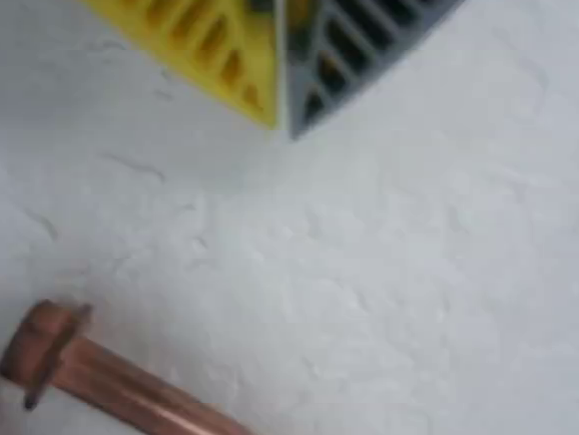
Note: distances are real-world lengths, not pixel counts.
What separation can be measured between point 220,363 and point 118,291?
0.129ft

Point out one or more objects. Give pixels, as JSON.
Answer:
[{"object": "loose bolt", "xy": [130, 388]}]

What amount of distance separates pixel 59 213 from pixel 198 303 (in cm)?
5.2

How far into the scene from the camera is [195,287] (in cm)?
14.4

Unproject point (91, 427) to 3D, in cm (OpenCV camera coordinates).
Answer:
(-6.0, 6.4, 13.7)

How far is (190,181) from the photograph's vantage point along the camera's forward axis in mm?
145

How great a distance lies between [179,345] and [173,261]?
0.086 ft

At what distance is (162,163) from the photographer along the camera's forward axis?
144 millimetres

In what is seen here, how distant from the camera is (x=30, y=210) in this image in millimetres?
139

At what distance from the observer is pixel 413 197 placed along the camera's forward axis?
0.501 feet

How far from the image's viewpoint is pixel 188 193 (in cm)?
14.5

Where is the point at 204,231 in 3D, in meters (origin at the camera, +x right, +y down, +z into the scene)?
(-0.027, 0.004, 0.145)

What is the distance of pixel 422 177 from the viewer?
153mm

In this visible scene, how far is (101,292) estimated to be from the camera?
14.0 cm

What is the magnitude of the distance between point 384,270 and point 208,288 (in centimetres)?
5.7
